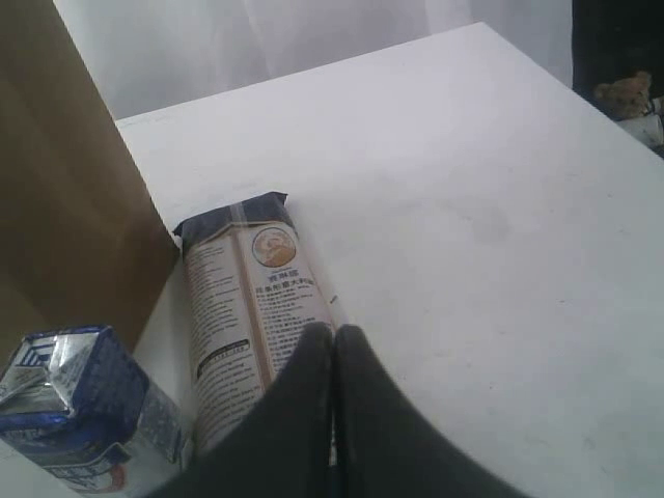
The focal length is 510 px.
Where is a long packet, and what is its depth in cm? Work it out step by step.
Location: (232, 337)
Edge pixels: (192, 326), (330, 315)
Size in the image = √((330 - 192)² + (326 - 315)²) = 138 px
Physical size ≈ 8.9 cm
Distance = focal length · physical size / size in the image = 510 · 8.9 / 138 = 32.9 cm
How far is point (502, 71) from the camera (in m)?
0.557
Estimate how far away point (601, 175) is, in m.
0.385
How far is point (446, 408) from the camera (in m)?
0.271
